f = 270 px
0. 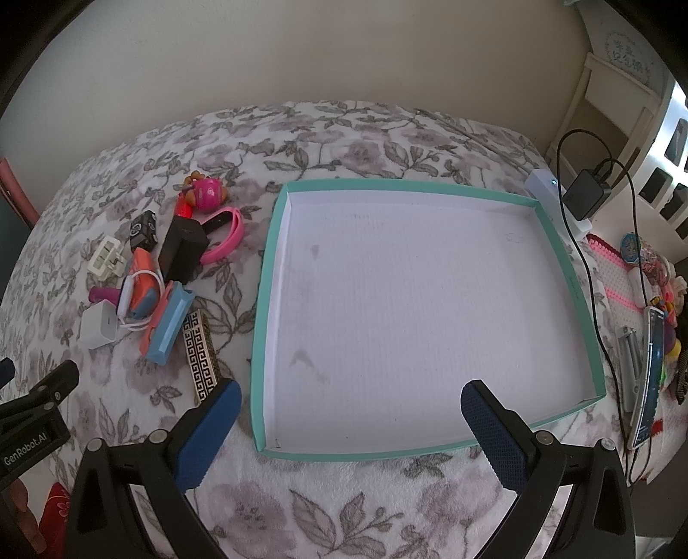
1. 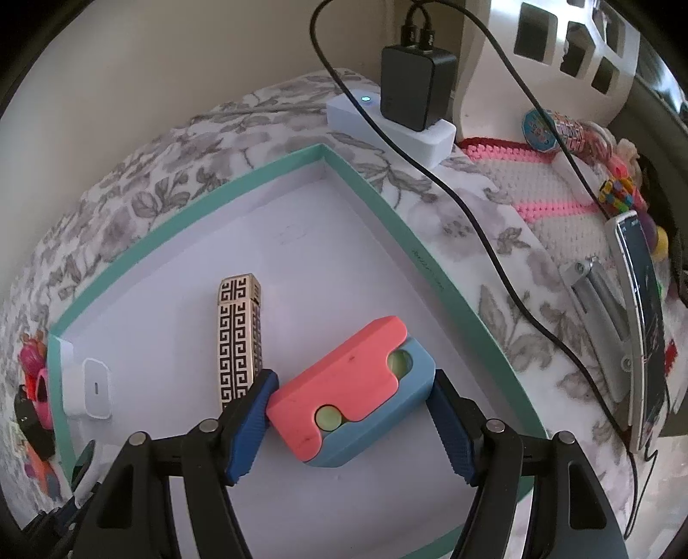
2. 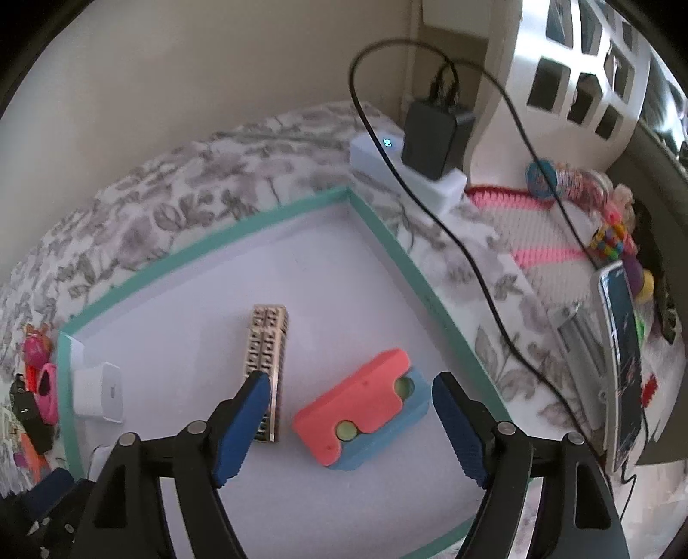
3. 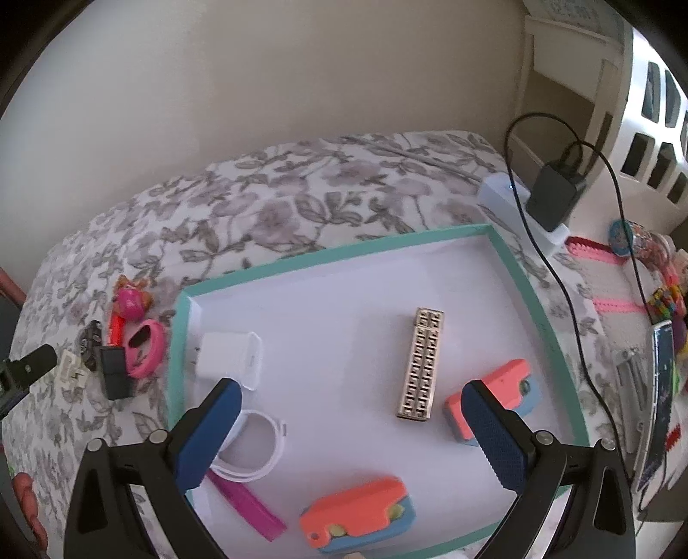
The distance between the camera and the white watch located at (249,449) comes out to 16.0cm.
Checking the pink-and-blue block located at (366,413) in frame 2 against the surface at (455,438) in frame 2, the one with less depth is the surface at (455,438) in frame 2.
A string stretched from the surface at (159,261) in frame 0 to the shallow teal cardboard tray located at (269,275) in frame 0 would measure 12.3cm.
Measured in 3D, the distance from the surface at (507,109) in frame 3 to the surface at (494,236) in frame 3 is 38.2cm.
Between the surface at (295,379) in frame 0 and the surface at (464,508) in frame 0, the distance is 16.3cm.
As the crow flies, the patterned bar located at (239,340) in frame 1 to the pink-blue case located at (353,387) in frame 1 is 5.9cm.
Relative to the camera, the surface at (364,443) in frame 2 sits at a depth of 11.5cm.
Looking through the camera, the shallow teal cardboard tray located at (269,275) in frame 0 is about 19.1cm away.
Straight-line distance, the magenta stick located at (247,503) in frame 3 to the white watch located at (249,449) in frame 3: 4.2cm.
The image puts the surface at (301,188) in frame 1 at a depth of 17.4cm.
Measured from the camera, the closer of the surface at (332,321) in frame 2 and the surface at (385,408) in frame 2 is the surface at (385,408) in frame 2.
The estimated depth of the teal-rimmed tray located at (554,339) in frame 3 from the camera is 15.2cm.
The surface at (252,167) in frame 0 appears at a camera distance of 28.5cm.
